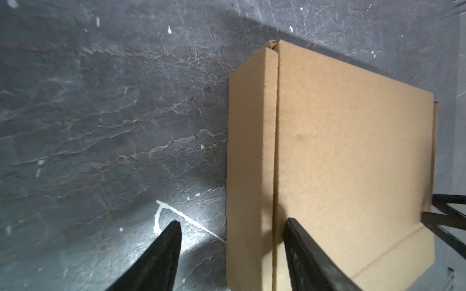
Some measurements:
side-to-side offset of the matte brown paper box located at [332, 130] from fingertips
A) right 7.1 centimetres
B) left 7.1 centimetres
A) right 7.1 centimetres
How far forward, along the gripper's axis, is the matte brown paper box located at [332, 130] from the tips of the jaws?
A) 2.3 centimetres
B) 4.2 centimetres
B) 4.2 centimetres
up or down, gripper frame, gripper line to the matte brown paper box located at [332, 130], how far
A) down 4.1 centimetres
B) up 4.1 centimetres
B) up 4.1 centimetres
